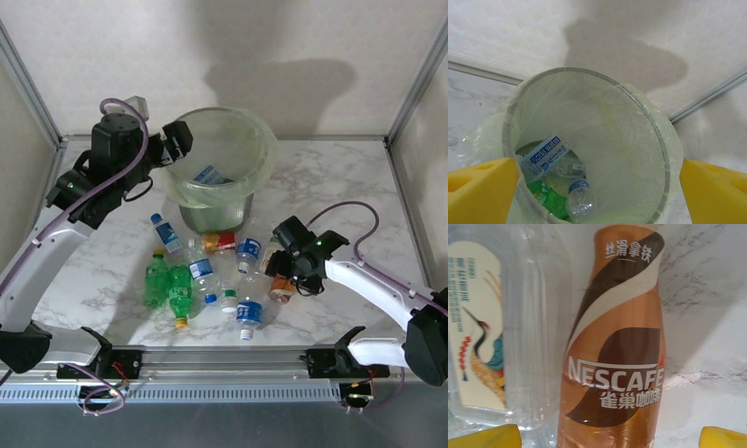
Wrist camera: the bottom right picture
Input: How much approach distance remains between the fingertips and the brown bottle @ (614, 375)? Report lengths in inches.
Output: 0.5 inches more.
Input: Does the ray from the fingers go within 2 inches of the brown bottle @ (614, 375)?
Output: Yes.
